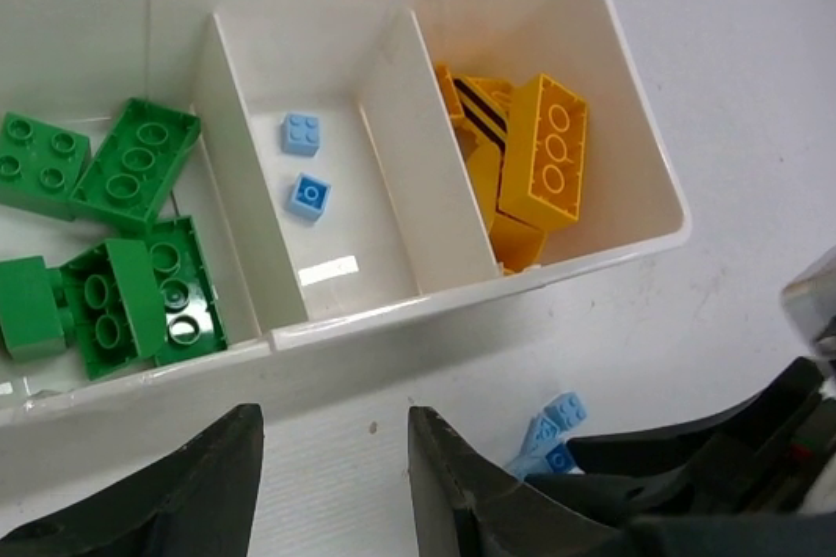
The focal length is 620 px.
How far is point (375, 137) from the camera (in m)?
0.313
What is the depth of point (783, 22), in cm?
50.1
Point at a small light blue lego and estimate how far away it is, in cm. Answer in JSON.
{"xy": [303, 132], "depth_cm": 29.2}
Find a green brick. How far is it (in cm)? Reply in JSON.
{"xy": [38, 163], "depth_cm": 23.8}
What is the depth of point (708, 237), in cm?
41.3
